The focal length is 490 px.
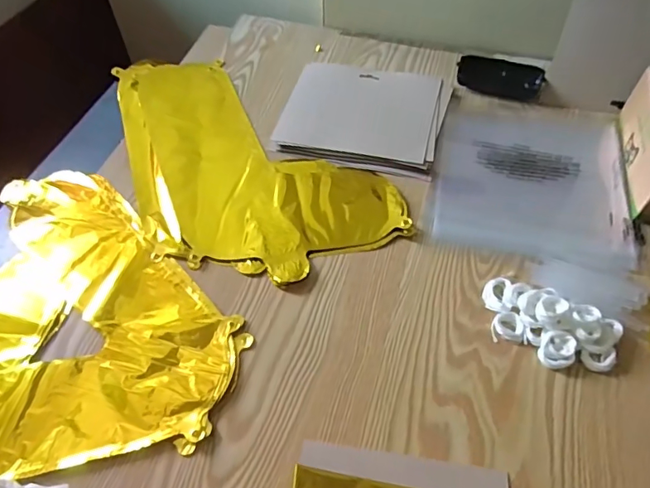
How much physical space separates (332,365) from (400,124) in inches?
13.87

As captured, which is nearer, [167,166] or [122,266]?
[122,266]

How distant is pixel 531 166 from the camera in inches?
24.18

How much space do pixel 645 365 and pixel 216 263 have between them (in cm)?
42.1

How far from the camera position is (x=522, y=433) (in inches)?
16.35

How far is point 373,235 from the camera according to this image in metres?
0.55

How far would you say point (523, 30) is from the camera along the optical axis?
744 millimetres

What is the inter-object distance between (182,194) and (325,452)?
34.1cm

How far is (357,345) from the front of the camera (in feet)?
1.52

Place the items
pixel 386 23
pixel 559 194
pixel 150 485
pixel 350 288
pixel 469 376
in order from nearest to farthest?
pixel 150 485 → pixel 469 376 → pixel 350 288 → pixel 559 194 → pixel 386 23

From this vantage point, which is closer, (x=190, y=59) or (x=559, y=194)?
(x=559, y=194)

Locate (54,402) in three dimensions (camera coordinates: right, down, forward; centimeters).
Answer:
(-24.6, 14.4, 42.1)

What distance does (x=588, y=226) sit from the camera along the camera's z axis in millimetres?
550

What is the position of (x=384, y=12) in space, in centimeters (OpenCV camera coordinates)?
(8.8, -35.0, 76.4)

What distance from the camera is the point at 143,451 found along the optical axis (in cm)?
40.0

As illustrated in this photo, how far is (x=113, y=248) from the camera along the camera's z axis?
534 mm

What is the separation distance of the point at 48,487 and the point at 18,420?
74mm

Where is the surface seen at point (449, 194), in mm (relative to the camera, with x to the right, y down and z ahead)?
(145, -57, 587)

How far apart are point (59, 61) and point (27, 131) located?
192 millimetres

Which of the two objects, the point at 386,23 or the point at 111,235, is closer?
the point at 111,235

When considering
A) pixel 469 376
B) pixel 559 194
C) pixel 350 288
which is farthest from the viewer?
pixel 559 194

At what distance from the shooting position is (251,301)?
49.7 cm

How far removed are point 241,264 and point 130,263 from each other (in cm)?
12.3
